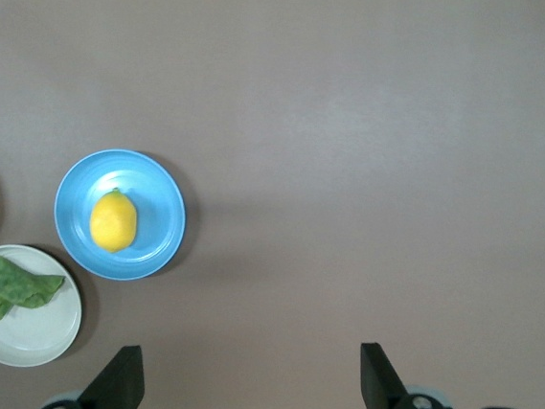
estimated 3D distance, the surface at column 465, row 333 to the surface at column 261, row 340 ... 0.325 m.
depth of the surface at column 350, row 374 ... 0.591 m.
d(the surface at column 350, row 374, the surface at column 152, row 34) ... 0.608 m.
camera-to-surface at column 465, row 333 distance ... 0.575 m.
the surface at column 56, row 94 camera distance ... 0.565 m.
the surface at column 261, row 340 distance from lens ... 0.591 m.
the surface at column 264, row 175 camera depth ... 0.564 m.
